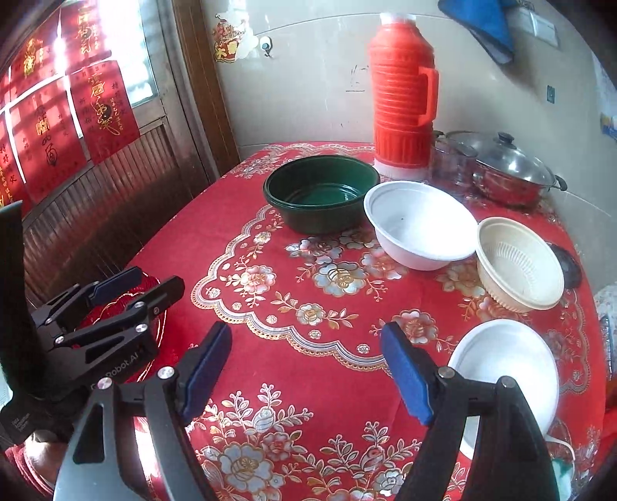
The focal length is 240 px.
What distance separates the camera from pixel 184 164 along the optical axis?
659 mm

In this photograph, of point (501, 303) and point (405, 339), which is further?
point (501, 303)

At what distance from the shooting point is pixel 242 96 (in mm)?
626

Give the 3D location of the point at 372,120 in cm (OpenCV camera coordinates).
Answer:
(18.0, -38.1, 54.5)

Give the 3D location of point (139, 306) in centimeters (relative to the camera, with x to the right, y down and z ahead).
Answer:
(-10.0, 2.8, 11.5)

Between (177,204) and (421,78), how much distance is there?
748mm

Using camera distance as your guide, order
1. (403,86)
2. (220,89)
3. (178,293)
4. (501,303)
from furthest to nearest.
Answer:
(220,89)
(403,86)
(501,303)
(178,293)

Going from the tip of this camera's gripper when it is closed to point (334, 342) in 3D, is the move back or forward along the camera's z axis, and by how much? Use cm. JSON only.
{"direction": "forward", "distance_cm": 9.5}

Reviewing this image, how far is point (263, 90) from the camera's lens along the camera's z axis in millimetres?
592

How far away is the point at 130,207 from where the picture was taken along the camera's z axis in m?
0.527

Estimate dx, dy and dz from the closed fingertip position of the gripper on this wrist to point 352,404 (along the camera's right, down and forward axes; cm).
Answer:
(4.0, 9.0, 4.8)

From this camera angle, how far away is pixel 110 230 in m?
0.481

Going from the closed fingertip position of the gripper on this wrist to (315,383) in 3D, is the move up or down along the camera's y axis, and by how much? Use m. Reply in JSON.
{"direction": "down", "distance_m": 0.076}

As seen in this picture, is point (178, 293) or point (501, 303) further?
point (501, 303)

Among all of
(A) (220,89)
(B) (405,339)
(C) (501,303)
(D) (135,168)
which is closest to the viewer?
(B) (405,339)

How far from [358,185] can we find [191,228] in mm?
318

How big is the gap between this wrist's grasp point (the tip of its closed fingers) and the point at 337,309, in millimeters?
127

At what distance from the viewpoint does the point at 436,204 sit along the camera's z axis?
293mm

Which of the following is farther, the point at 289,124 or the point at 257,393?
the point at 289,124

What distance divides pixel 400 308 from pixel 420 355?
0.532 ft

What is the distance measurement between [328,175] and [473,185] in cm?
28.5

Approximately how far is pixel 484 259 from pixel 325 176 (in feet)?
1.004

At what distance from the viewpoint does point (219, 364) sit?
9.6 cm

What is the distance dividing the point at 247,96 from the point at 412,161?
57.2 cm

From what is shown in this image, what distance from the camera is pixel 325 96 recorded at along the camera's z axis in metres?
0.547

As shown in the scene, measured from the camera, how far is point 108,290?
14.4 cm

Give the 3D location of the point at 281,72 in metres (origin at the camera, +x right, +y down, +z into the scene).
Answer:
(-0.072, -0.548, 0.529)
